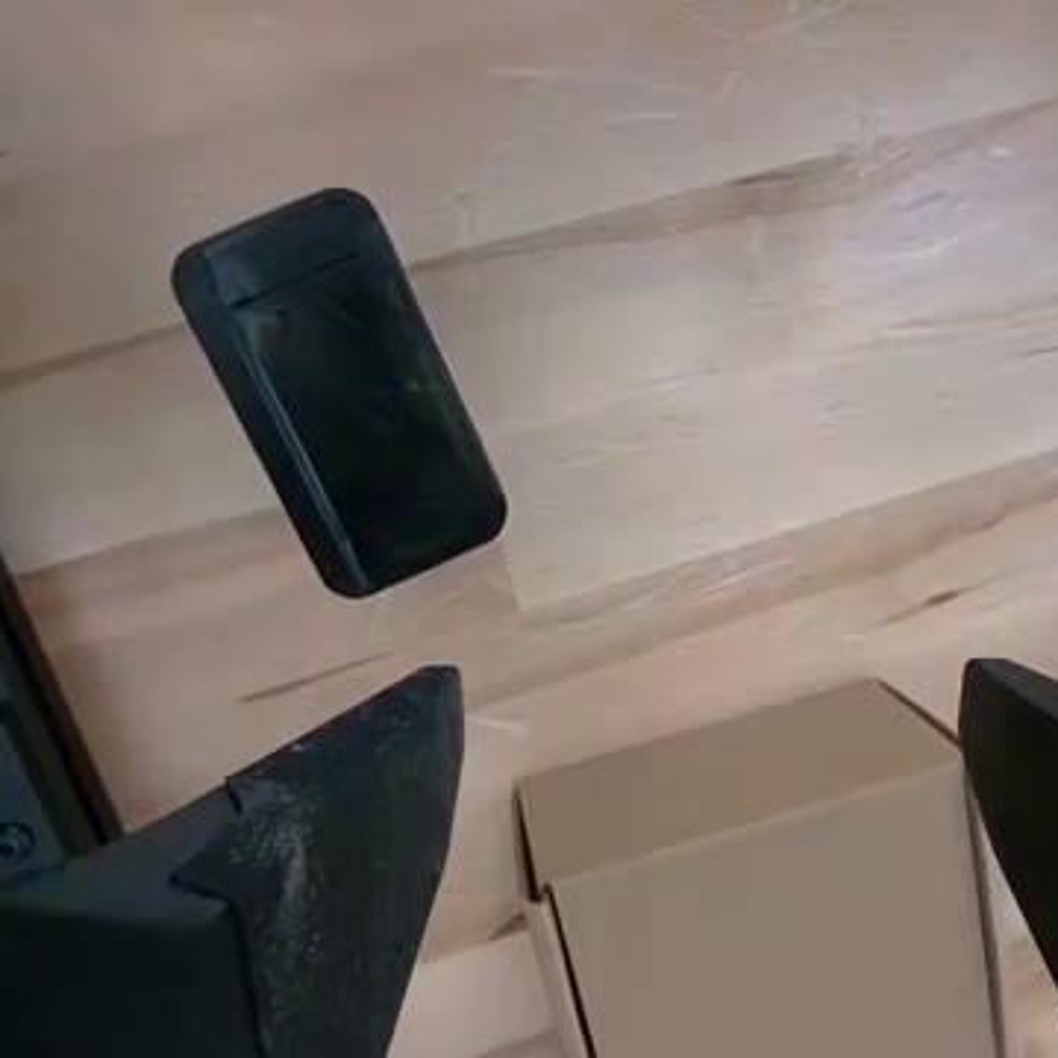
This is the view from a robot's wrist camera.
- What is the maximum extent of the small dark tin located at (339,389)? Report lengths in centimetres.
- approximately 5.7 cm
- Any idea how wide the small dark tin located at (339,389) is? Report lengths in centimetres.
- approximately 3.1 cm
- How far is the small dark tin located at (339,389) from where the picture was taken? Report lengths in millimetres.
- approximately 143 mm
